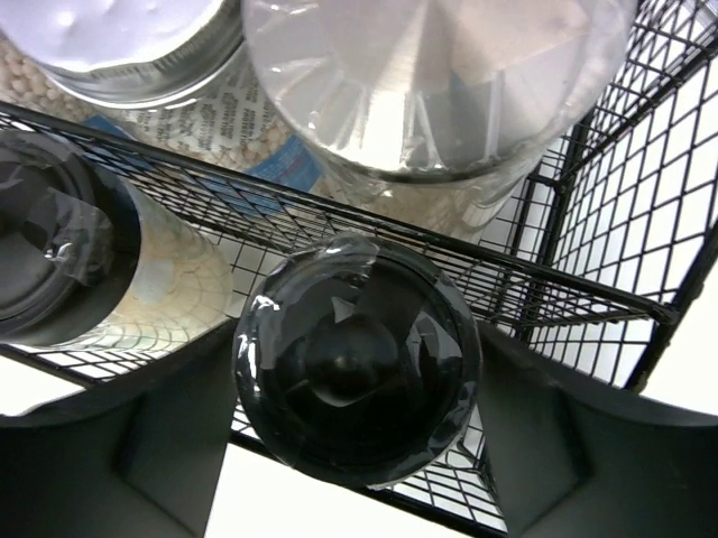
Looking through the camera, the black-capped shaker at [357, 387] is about 10.4 centimeters away.
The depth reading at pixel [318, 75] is 7.8 centimeters.
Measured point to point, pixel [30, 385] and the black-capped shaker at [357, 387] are 26.0 centimeters apart.
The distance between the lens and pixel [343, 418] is 10.5 centimeters.
